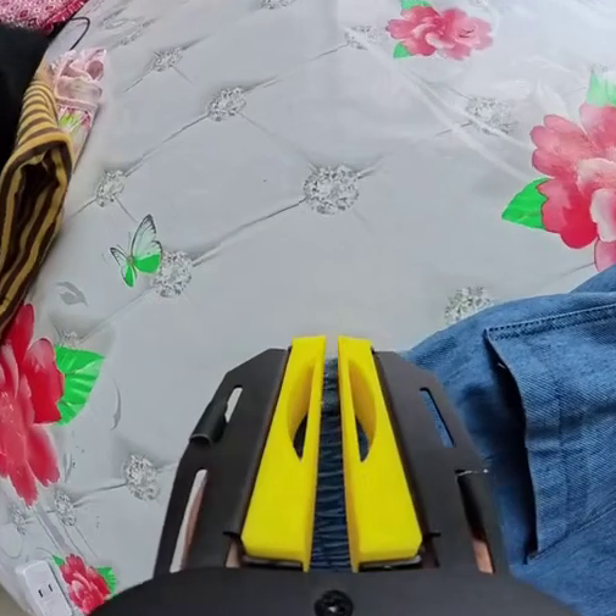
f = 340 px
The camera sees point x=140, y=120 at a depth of 233 millimetres.
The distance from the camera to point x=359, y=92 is 188 millimetres.
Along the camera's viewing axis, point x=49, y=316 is 226 millimetres out.
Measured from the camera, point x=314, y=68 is 200 millimetres away.
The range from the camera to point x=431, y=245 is 162 millimetres.
